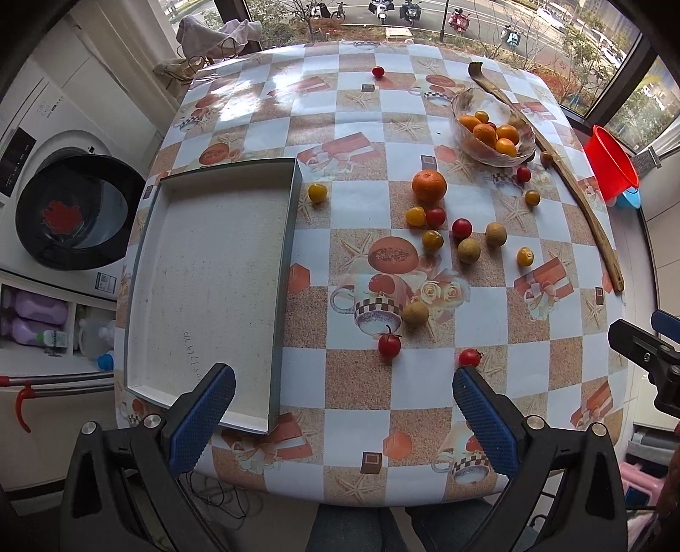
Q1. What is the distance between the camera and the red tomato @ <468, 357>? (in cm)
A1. 22.8 cm, roughly.

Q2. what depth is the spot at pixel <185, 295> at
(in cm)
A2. Somewhere near 27.3 cm.

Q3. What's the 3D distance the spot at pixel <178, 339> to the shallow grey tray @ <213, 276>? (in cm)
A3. Looks like 8.7 cm.

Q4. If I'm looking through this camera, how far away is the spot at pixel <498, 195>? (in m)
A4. Its depth is about 0.272 m.

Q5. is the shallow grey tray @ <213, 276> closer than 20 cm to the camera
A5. no

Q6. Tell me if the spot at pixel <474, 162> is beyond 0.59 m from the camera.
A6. no

